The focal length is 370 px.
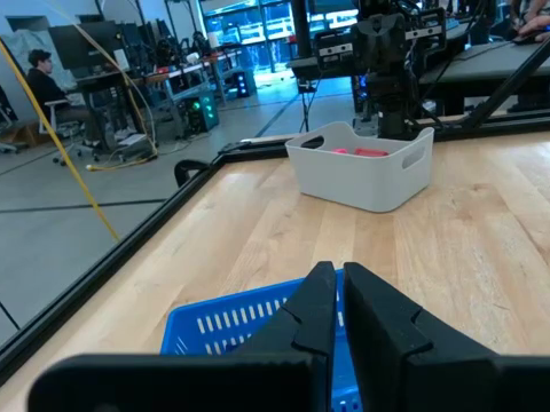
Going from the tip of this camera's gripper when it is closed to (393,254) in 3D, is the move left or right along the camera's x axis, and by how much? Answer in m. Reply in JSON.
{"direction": "right", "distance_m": 0.116}

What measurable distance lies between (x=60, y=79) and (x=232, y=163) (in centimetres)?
399.4

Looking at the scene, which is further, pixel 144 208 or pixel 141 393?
pixel 144 208

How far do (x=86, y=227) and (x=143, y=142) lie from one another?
6.183 feet

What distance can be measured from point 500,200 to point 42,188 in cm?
432.5

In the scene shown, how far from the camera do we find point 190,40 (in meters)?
4.507

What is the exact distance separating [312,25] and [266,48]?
3.664 meters

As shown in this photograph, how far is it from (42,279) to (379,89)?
226.8 centimetres

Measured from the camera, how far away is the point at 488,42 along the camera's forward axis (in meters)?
1.228

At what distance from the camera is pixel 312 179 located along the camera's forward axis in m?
0.568

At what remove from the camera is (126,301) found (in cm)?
43.0

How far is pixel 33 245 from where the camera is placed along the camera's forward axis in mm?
2684

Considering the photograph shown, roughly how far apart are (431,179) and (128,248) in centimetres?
46.0

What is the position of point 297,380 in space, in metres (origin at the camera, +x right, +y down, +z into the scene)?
(0.002, 0.017, 0.035)

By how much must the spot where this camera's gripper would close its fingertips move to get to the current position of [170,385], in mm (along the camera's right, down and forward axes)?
(-28, -3, -72)

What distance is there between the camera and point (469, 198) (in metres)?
0.487

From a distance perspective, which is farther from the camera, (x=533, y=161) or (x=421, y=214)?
(x=533, y=161)

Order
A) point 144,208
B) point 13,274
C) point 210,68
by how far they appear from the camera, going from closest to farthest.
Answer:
point 13,274 → point 144,208 → point 210,68

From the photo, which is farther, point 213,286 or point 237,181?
point 237,181

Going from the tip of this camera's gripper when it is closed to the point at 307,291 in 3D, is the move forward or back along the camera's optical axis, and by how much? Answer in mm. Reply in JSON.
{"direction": "back", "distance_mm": 25}

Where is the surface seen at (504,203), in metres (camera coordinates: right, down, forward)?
(0.298, -0.004, 0.459)

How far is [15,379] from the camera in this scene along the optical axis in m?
0.356

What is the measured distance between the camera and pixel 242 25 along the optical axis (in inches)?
175.16

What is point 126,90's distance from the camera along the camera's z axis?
4144 millimetres

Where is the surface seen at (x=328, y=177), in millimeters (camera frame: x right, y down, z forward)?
(78, -41, 537)

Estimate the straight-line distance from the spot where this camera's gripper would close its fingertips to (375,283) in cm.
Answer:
2.2

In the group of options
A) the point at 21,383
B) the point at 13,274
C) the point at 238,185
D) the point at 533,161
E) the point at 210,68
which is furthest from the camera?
the point at 210,68
